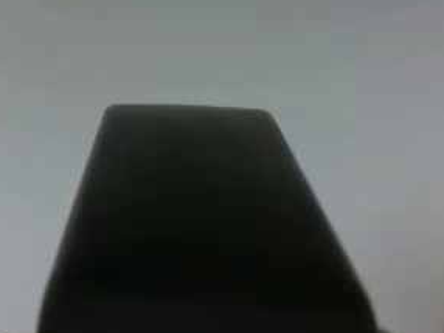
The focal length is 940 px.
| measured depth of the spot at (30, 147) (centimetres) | 28.0 |
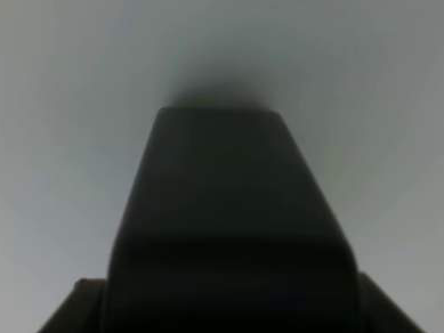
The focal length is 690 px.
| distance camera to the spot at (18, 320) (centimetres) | 18.2 |
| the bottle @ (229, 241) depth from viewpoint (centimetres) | 9.3 |
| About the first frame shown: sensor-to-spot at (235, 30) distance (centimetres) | 27.9 |
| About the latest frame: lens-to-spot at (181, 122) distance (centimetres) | 15.1 |
